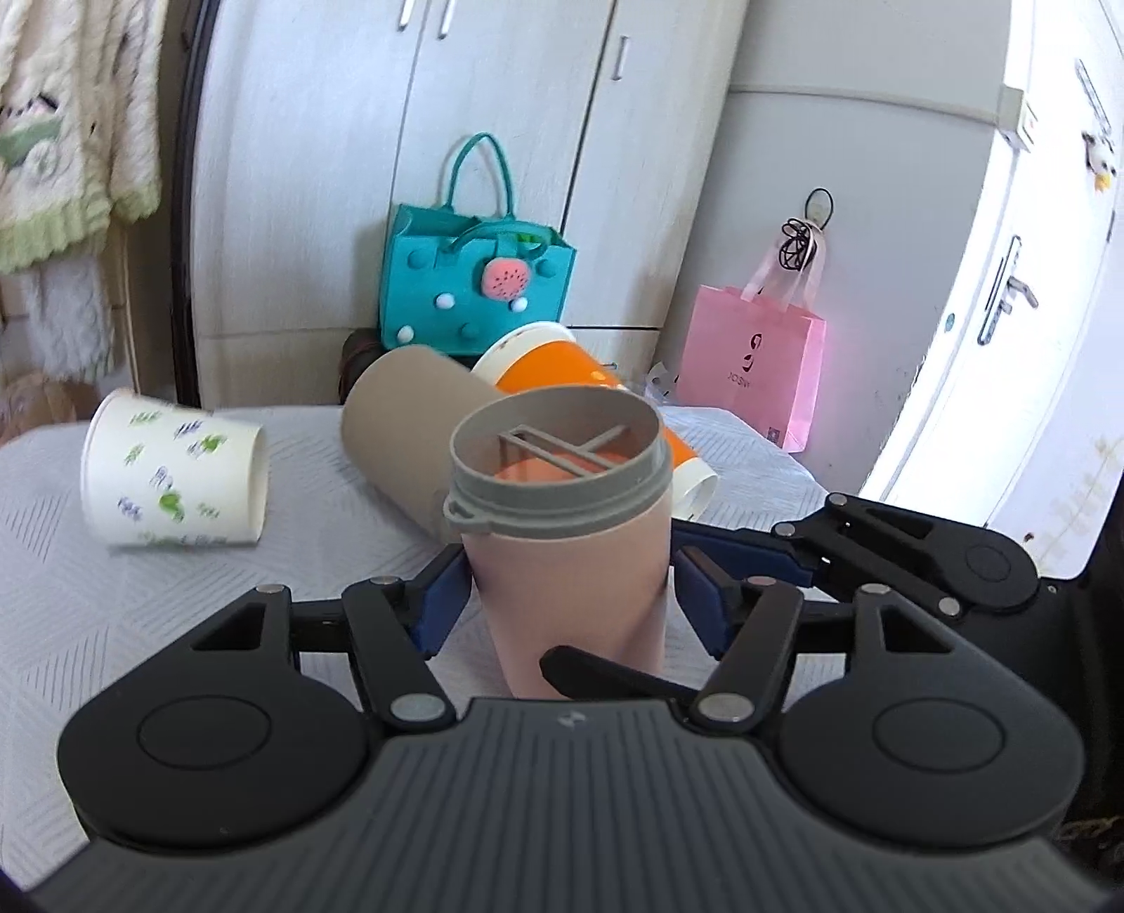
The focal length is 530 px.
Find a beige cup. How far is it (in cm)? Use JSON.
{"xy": [404, 410], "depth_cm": 22.7}
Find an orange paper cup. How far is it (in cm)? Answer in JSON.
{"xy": [536, 356], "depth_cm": 28.6}
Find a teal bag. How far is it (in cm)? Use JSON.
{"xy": [462, 280], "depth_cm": 73.4}
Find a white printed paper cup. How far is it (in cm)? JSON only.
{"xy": [169, 473], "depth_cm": 16.4}
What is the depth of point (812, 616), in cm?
9.1
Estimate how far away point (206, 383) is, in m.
0.774
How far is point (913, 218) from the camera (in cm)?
66.8
